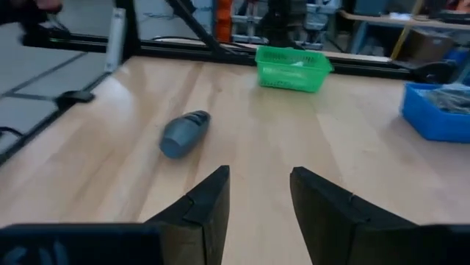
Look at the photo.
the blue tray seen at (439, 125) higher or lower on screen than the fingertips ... higher
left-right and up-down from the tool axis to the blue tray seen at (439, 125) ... right 30.2 cm, down 5.9 cm
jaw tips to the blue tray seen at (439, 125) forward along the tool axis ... 25.0 cm
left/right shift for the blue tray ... right 30.2 cm
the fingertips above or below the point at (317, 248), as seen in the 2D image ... above
